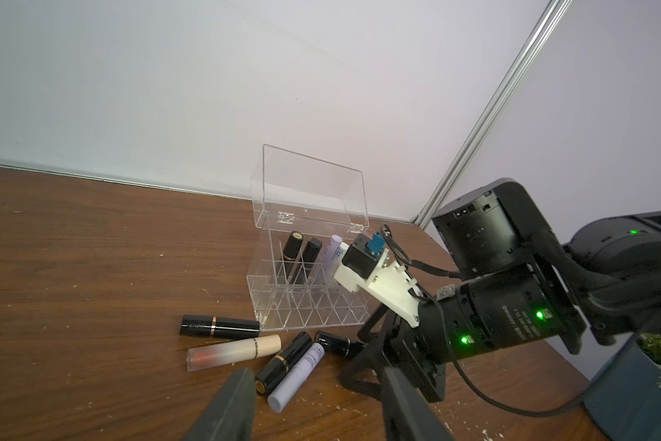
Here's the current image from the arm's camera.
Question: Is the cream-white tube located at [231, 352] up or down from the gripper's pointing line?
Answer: down

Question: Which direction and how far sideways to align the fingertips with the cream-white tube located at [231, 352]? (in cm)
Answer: 8.2 to the left

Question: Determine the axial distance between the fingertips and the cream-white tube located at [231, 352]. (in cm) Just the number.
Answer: 12.5

